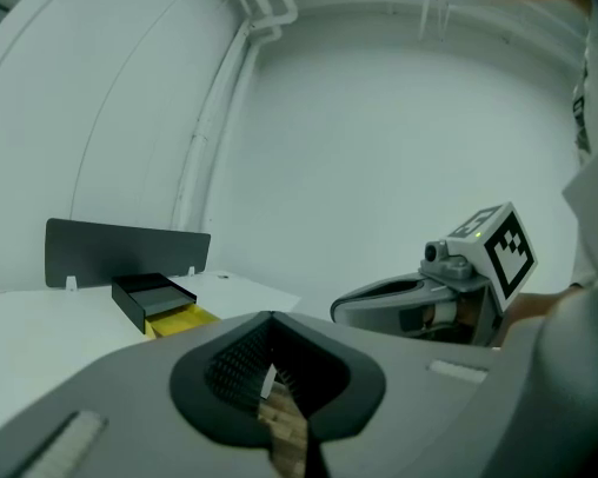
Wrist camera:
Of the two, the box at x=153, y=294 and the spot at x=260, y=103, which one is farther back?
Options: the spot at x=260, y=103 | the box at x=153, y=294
the spot at x=260, y=103
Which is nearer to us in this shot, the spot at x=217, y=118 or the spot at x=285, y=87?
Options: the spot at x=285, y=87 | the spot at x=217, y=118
the spot at x=217, y=118
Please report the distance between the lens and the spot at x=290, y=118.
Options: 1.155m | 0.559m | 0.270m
1.155m
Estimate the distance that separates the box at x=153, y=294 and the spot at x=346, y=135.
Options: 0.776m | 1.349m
1.349m
